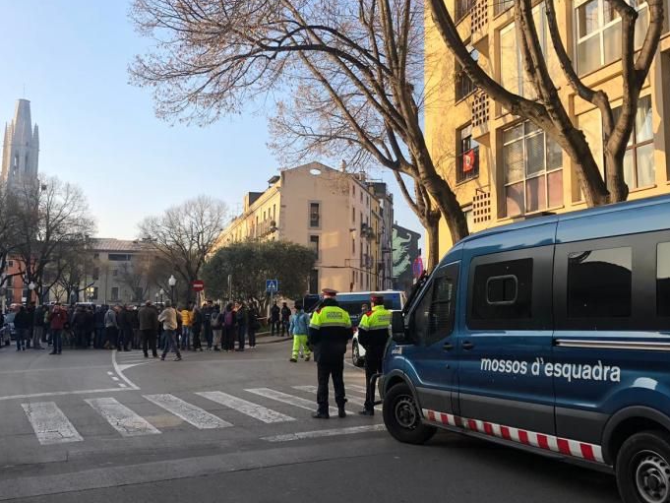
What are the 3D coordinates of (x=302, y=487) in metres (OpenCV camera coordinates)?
(-0.28, 2.04, 6.02)

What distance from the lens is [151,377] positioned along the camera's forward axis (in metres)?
14.9

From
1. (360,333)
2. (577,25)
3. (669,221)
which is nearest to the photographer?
(669,221)

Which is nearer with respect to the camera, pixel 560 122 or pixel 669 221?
pixel 669 221

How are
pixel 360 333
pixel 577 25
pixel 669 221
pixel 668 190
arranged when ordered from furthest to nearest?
pixel 577 25
pixel 668 190
pixel 360 333
pixel 669 221

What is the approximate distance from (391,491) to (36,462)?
3648mm

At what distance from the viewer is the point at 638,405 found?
4.94 metres

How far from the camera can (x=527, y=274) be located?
244 inches

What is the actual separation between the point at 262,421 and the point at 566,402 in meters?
4.82

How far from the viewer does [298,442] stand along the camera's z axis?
26.2 feet

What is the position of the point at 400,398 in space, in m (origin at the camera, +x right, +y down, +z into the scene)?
(0.77, 1.72, 8.15)

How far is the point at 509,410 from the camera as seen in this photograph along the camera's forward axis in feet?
20.4

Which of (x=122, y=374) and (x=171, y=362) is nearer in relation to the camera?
(x=122, y=374)

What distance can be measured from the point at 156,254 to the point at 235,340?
52923mm

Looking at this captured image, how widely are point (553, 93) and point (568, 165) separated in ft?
22.7

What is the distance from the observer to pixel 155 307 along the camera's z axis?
826 inches

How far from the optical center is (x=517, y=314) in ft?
20.6

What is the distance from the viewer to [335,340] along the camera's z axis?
9.47 m

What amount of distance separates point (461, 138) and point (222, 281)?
2855 cm

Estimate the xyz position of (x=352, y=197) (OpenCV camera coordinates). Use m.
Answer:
(1.84, -5.67, 71.66)

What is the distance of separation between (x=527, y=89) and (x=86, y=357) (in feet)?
50.1

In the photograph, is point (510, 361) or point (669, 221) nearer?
point (669, 221)

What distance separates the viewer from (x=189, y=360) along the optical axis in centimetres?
1983
